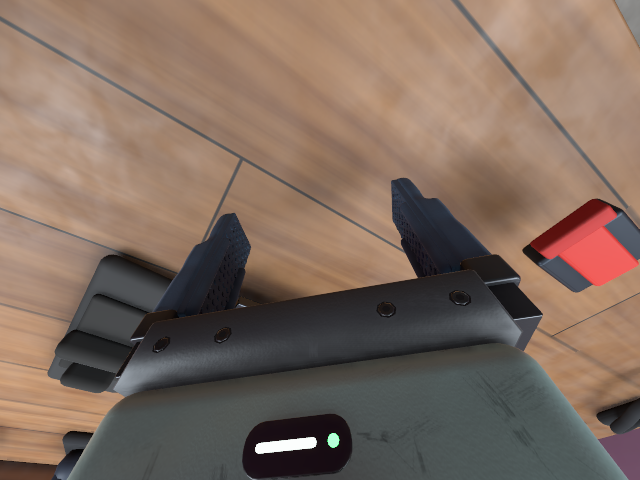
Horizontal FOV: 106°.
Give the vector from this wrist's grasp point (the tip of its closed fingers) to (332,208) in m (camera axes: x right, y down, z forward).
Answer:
(0.013, -0.011, 0.049)

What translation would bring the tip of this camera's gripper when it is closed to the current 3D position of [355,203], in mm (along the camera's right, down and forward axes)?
(32, -15, 47)

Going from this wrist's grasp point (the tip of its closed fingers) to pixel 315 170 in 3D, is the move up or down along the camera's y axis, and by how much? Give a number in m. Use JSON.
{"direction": "up", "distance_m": 0.037}

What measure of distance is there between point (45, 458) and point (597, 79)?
1104mm

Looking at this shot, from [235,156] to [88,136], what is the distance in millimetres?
96

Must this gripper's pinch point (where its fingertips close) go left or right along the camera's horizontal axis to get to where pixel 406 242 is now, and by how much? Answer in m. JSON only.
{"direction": "right", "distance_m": 0.049}

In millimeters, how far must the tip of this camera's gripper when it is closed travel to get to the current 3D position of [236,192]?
77

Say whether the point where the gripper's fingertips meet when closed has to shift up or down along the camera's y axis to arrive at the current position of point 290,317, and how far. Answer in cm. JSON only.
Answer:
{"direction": "down", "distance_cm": 3.6}

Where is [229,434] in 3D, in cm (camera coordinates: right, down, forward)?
(-1.7, 3.6, 4.5)

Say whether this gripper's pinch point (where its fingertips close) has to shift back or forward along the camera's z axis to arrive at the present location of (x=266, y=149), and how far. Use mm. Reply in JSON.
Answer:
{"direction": "forward", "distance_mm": 19}

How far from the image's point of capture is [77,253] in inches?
8.67

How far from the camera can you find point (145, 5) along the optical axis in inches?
5.00

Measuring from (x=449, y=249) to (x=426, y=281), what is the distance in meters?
0.029

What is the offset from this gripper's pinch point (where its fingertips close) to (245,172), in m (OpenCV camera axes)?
(-0.053, -0.036, 0.029)

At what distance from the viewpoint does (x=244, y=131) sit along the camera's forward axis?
6.48 inches

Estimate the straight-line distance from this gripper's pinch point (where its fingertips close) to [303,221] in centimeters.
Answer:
5.7

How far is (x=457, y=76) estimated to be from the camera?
5.91 inches

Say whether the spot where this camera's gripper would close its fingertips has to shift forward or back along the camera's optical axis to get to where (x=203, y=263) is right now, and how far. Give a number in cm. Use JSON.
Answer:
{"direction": "back", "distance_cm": 4.2}

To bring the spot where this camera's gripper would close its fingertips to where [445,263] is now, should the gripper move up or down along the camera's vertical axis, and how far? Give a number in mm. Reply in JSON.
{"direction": "down", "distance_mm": 23}

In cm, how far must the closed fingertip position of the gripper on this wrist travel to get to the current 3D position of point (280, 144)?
6.0
